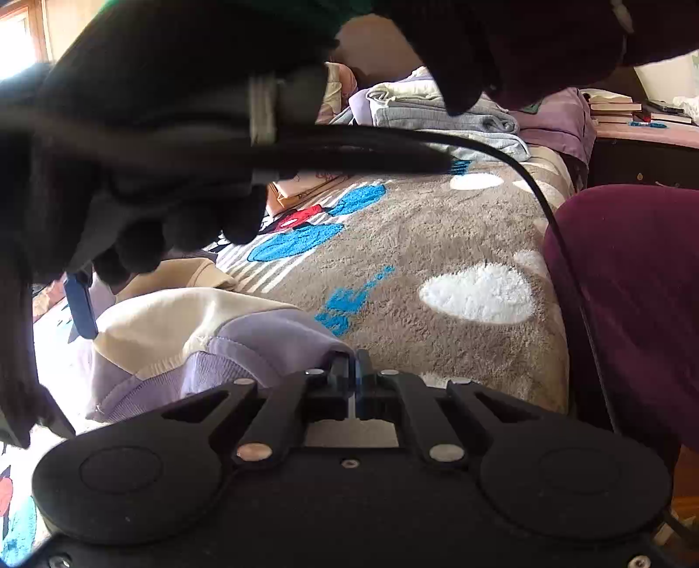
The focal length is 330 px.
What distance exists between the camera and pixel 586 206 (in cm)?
20.0

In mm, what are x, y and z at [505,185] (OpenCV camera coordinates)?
(184, -115, 346)

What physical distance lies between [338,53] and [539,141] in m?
0.823

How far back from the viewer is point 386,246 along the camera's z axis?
0.304m

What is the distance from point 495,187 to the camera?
346mm

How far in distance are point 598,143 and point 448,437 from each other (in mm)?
749

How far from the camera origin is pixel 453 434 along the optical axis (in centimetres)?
6.5

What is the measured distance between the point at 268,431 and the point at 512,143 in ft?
1.634

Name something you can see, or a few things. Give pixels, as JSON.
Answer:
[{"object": "cable", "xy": [538, 192]}]

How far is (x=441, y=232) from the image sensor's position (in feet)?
0.956

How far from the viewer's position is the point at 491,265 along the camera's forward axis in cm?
23.2

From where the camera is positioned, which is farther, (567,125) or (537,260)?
(567,125)

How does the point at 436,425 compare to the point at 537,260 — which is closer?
the point at 436,425

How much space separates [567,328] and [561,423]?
0.550 feet

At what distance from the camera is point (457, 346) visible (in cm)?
18.1

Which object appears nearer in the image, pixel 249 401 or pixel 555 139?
pixel 249 401

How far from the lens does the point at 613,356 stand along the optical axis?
0.157 m

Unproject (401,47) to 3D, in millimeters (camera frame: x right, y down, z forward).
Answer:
(155, -722, 807)
